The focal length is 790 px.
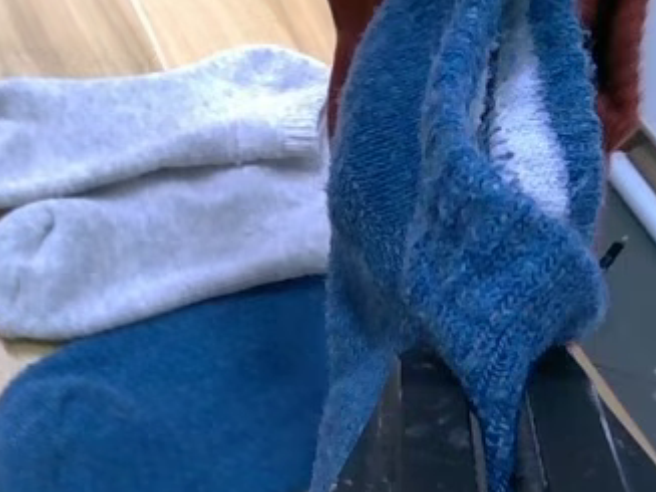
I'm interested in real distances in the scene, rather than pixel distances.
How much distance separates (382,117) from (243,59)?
29.3 cm

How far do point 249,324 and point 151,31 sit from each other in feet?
0.681

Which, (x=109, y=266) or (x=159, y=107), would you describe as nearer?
(x=109, y=266)

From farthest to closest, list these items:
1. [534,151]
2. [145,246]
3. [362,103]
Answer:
[145,246], [362,103], [534,151]

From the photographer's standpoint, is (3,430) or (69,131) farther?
(69,131)

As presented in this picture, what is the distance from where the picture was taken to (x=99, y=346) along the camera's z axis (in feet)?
0.919

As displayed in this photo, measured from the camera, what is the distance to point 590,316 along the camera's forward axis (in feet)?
0.260

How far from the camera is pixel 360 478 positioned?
6.9 centimetres

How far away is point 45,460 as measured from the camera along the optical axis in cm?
24.6

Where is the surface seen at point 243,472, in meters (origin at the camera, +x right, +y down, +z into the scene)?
(-0.027, 0.073, 0.254)

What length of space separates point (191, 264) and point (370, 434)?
0.780 ft

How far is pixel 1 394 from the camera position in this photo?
0.265 meters

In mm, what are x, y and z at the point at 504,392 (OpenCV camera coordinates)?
(17, 14, 74)

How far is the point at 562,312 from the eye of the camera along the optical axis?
0.076 m

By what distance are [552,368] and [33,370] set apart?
229 millimetres

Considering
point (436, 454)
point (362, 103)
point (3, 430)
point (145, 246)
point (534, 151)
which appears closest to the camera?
point (436, 454)

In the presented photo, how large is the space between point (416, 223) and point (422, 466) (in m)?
0.031

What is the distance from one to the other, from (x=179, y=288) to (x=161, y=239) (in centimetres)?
2.6

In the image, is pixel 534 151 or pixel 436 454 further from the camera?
pixel 534 151

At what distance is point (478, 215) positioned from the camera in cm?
7.9

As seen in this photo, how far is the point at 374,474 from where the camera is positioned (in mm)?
69

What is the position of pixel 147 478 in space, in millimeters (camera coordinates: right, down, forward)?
(-55, 72, 247)

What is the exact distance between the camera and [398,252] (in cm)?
10.8
